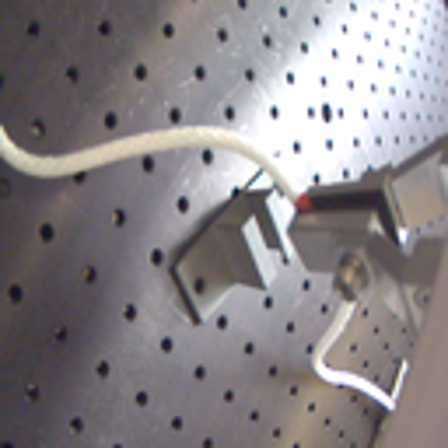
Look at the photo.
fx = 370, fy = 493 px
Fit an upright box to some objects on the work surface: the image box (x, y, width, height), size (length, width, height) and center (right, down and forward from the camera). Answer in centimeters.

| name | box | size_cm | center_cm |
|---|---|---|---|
| gray metal bracket | [172, 189, 122, 133] | [5.9, 4.0, 2.9] | [0.9, 1.6, 19.3] |

